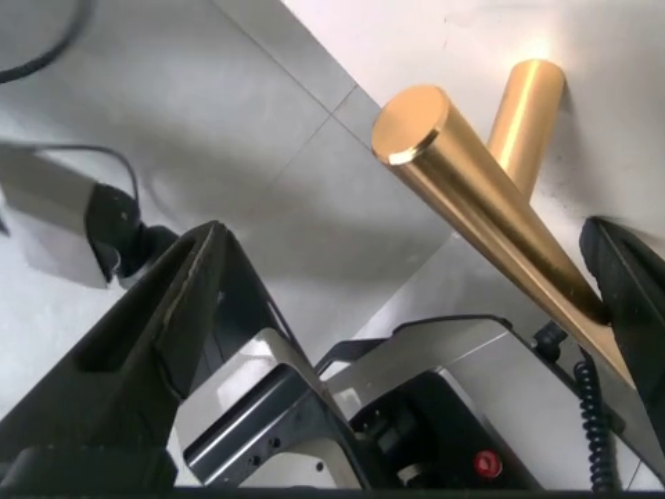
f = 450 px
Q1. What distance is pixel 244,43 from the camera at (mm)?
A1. 538 millimeters.

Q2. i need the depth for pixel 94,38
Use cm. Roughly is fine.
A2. 51 centimeters.

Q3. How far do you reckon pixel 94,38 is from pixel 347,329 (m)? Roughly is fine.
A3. 0.66 meters.

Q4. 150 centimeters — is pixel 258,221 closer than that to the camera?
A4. Yes.

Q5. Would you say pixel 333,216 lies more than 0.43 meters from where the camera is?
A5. Yes.

